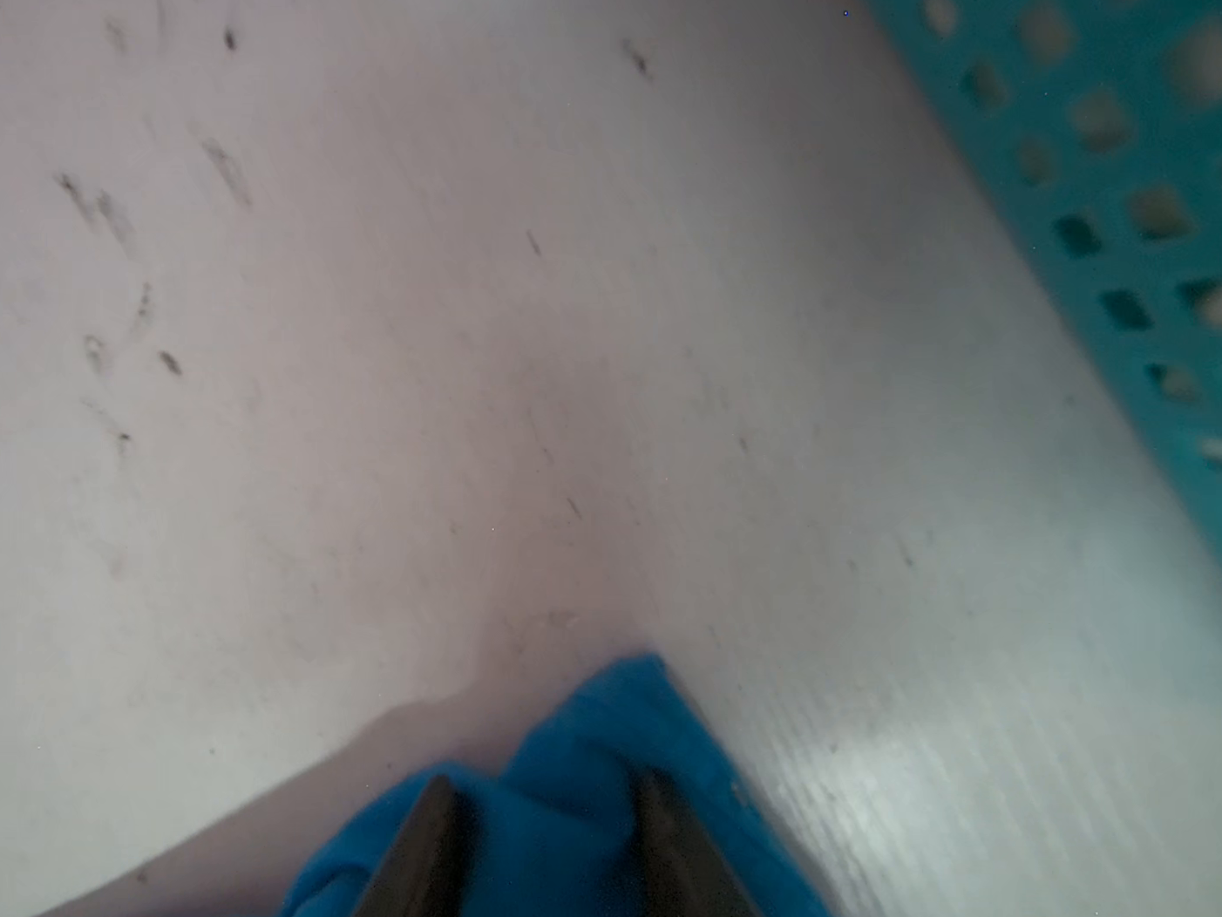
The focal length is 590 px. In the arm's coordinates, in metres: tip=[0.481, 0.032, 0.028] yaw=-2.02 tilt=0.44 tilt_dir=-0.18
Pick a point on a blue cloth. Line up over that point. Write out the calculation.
Blue cloth: at (553, 888)
Where the gripper would land: (534, 809)
Error right in the picture: about 0.004 m
Error up in the picture: about -0.008 m
Picture right, in the arm's axes = (cos(yaw), sin(yaw)) = (cos(-2.02), sin(-2.02)) = (-0.434, -0.901)
Picture up, in the arm's axes = (-sin(yaw), cos(yaw)) = (0.901, -0.434)
Move = error right * picture right + error up * picture up = 0.004 * (-0.434, -0.901) + (-0.008) * (0.901, -0.434) = (-0.009, 0.000) m
New position = tip + move = (0.481, 0.032) + (-0.009, 0.000) = (0.472, 0.032) m
Distance to move = sqrt((-0.009)^2 + 0.000^2) = 0.009 m
Lined up already (within 0.02 m)? 0.009 < 0.02, so yes
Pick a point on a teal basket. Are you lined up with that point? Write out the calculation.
Teal basket: at (1170, 100)
Where the gripper would land: (534, 809)
Error right in the picture: about 0.063 m
Error up in the picture: about 0.084 m
Picture right, in the arm's axes = (cos(yaw), sin(yaw)) = (cos(-2.02), sin(-2.02)) = (-0.434, -0.901)
Picture up, in the arm's axes = (-sin(yaw), cos(yaw)) = (0.901, -0.434)
Move = error right * picture right + error up * picture up = 0.063 * (-0.434, -0.901) + 0.084 * (0.901, -0.434) = (0.048, -0.093) m
New position = tip + move = (0.481, 0.032) + (0.048, -0.093) = (0.529, -0.061) m
Distance to move = sqrt(0.048^2 + (-0.093)^2) = 0.105 m
Lined up (within 0.02 m)? 0.105 >= 0.02, so no
